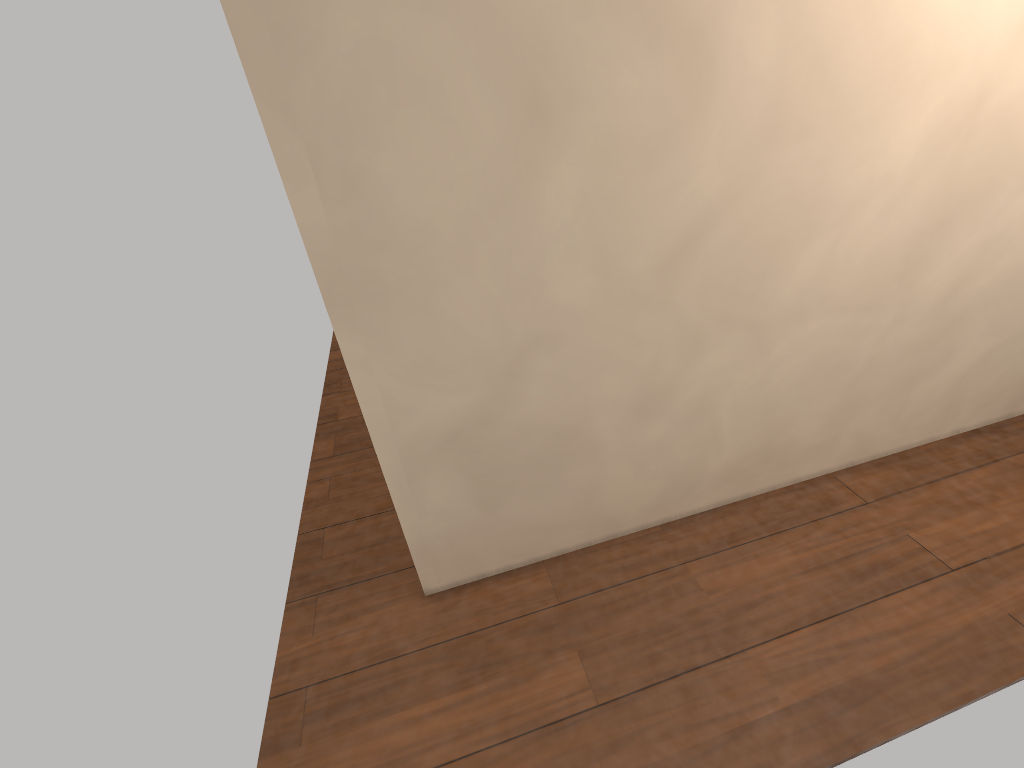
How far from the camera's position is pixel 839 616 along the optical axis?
4.037 ft

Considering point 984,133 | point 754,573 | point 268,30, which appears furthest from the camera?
point 754,573

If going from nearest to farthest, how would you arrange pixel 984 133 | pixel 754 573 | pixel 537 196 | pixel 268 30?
pixel 268 30 → pixel 537 196 → pixel 984 133 → pixel 754 573

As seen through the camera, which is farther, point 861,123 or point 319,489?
point 319,489

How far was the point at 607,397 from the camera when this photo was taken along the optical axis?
1135 mm

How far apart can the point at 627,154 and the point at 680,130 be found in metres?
0.12

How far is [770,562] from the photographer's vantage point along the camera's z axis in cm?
138.3

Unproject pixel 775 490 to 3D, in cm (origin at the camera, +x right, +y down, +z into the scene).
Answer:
(101.3, 41.0, 162.2)

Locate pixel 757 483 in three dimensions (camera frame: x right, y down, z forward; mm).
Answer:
(912, 370, 1568)

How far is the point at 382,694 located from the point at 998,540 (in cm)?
199.6

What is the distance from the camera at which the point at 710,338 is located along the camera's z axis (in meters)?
1.12

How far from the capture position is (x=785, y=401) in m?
1.35

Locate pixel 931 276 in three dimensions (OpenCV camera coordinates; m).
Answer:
(1.226, -0.314, 1.233)

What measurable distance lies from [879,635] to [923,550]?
0.40 meters

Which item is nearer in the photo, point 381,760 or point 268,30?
point 268,30

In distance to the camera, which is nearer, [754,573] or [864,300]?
[864,300]

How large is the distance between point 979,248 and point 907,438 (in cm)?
80.7

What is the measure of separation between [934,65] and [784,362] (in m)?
0.71

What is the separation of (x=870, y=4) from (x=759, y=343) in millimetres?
717

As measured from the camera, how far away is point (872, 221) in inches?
41.98

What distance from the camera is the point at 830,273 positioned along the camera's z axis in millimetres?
1120

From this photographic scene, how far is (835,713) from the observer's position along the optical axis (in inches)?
41.15

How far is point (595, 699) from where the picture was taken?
1.11 metres
